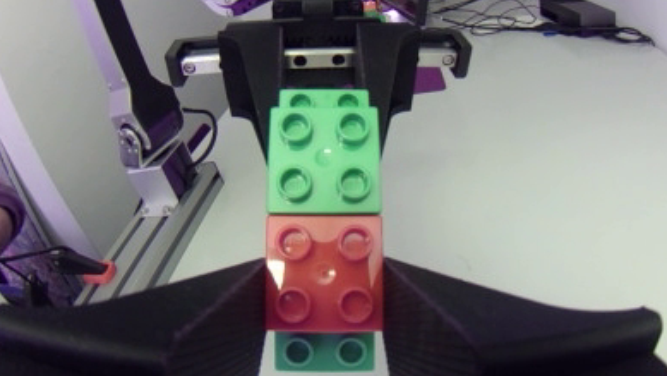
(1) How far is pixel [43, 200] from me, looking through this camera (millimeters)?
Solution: 1184 mm, roughly.
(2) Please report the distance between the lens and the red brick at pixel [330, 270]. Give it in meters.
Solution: I'd estimate 0.109 m.
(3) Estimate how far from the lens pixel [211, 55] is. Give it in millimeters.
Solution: Approximately 200 mm.
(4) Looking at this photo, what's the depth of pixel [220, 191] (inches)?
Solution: About 21.2 in.
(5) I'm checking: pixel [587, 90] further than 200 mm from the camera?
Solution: yes
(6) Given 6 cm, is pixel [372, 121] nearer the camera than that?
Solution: no
